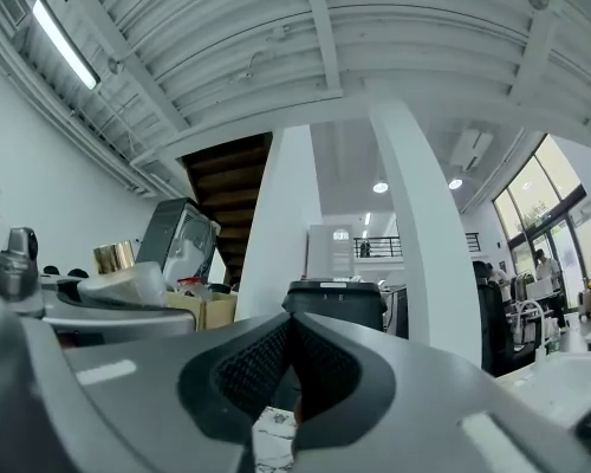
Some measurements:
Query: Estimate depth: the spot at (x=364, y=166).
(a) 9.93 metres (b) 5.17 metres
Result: b
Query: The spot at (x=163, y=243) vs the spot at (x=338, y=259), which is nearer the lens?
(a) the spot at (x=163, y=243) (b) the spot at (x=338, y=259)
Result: a
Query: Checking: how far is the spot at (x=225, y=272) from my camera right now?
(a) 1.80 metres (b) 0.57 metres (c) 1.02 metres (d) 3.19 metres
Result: d
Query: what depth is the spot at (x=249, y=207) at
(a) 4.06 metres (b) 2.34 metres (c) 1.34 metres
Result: b
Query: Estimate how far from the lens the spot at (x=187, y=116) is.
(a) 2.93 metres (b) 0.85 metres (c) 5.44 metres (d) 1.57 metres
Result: d
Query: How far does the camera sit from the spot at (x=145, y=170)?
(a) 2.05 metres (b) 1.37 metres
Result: a
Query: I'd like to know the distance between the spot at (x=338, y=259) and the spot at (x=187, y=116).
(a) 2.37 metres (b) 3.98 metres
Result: a
